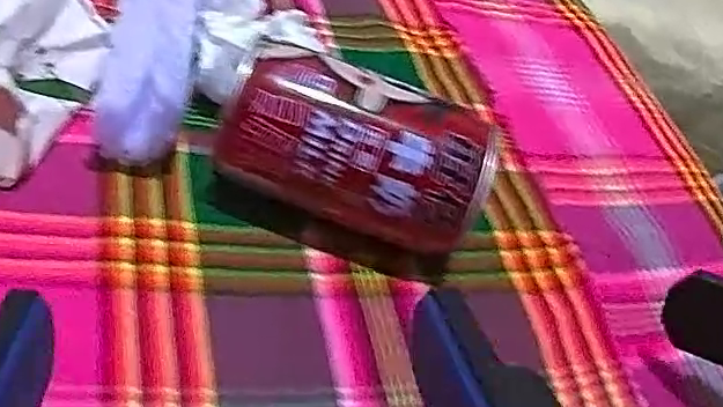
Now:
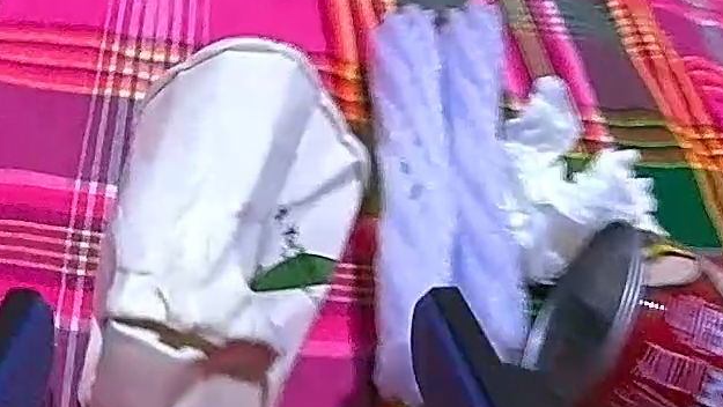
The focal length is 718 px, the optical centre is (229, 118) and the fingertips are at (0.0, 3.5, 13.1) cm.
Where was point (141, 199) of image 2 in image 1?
out of view
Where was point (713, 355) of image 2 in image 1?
[316, 100]
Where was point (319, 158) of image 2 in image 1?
[74, 26]
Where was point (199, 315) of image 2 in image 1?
out of view
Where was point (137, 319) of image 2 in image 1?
out of view
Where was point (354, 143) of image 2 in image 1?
[102, 22]
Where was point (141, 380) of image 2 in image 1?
out of view
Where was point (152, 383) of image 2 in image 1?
out of view
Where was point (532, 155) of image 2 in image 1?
[221, 17]
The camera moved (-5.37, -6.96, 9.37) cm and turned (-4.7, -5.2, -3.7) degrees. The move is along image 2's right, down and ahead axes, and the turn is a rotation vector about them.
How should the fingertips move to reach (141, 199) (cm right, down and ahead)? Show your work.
In image 1: out of view, so can't triangulate
Estimated depth ≈ 13.8 cm
Right of the camera = (x - centre x) × depth / focal length = (141 - 229) × 13.8 / 718 = -1.7 cm
Down from the camera = (y - centre y) × depth / focal length = (199 - 118) × 13.8 / 718 = 1.6 cm
Offset = (right, down, depth) - fingertips = (-1.7, 1.6, 13.8) - (0.0, 3.5, 13.1) = (-1.7, -1.9, 0.7) cm
If I closed now, would that point be between the fingertips? maybe
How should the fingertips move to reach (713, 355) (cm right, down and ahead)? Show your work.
In image 1: (316, 100)
Lens distortion: too large to triangulate
Estimated depth ≈ 11.7 cm
Right of the camera ≈ 10.0 cm
Down from the camera ≈ 4.9 cm
Offset = (right, down, depth) - fingertips = (10.0, 4.9, 11.7) - (0.0, 3.5, 13.1) = (10.0, 1.4, -1.4) cm
If I closed now, would that point be between the fingertips? no
